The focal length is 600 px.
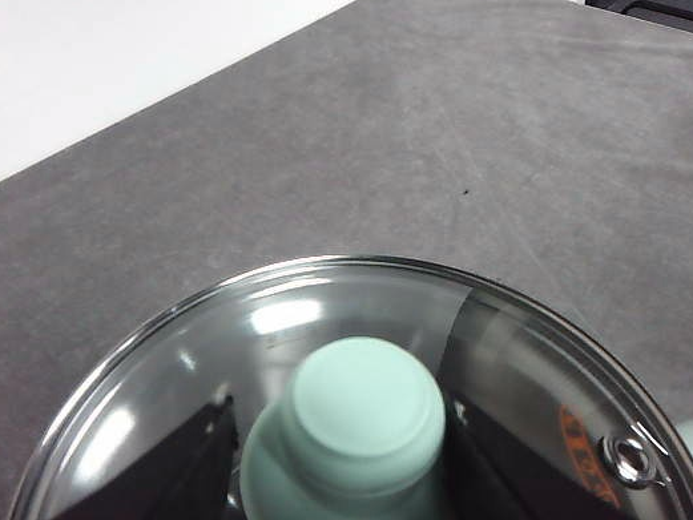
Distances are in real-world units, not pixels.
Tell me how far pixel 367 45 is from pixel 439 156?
19.7 centimetres

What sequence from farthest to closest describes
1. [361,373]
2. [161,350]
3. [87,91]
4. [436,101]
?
[436,101] > [87,91] > [161,350] > [361,373]

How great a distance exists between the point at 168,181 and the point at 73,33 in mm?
132

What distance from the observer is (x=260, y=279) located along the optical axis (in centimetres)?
19.7

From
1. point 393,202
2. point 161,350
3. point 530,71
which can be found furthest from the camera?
point 530,71

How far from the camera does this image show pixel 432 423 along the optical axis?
10.3cm

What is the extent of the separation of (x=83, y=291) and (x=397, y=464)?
0.335 m

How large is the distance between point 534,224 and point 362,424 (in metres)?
0.352

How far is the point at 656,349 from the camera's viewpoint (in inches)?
13.72

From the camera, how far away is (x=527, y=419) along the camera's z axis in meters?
0.164

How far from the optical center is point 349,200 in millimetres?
445

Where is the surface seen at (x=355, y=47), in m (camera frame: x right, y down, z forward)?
(0.009, -0.215, 0.614)

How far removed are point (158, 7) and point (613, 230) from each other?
0.399m

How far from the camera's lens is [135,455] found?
165mm

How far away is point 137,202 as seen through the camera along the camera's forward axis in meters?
0.446

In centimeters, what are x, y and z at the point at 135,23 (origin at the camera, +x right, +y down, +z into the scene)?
(-17.3, -19.4, 49.5)

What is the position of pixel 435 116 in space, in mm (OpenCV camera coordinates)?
(77, -124, 523)

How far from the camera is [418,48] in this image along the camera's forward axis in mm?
609

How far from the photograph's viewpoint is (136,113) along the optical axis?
1.746 ft

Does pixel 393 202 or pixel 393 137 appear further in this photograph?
pixel 393 137

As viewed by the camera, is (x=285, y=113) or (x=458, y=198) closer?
(x=458, y=198)

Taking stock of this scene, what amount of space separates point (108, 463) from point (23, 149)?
38.9 cm

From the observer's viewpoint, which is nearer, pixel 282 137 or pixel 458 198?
pixel 458 198
